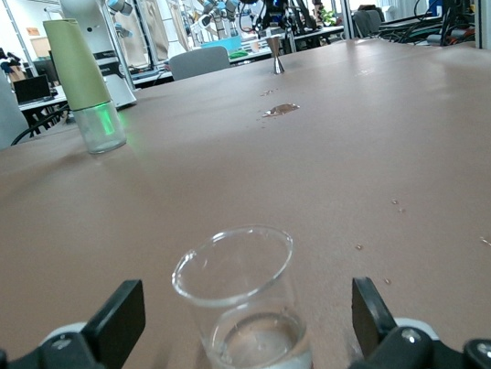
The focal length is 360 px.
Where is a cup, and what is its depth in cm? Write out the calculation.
Location: (235, 282)
Edges: (192, 313), (295, 296)
Apparent span = √((295 − 192)² + (313 − 296)²) = 104 px
True span ≈ 5.9 cm
Depth = focal length × true span / apparent span = 360 × 5.9 / 104 = 20.4 cm
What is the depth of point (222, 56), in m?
2.652
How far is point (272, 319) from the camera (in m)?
0.190
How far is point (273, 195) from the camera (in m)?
0.331
